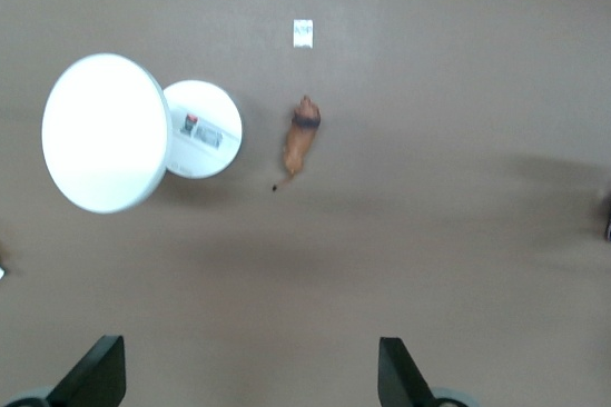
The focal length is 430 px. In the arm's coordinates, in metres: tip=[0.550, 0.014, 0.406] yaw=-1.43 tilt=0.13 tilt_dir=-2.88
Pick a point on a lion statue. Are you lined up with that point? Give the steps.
Lion statue: pixel (299, 138)
Going straight down, the gripper lands at: (267, 163)
Error right in the image ≈ 0.041 m
Error up in the image ≈ 0.037 m
Image right, in the arm's axes = (cos(yaw), sin(yaw)) = (cos(-1.43), sin(-1.43)) = (0.140, -0.990)
Image up, in the arm's axes = (-sin(yaw), cos(yaw)) = (0.990, 0.140)
Move = error right * image right + error up * image up = 0.041 * (0.140, -0.990) + 0.037 * (0.990, 0.140) = (0.042, -0.035) m
Target = tip + move = (0.550, 0.014) + (0.042, -0.035) = (0.592, -0.021) m
Length of the move = sqrt(0.042^2 + (-0.035)^2) = 0.055 m
Lined up (within 0.02 m)? 0.055 >= 0.02, so no
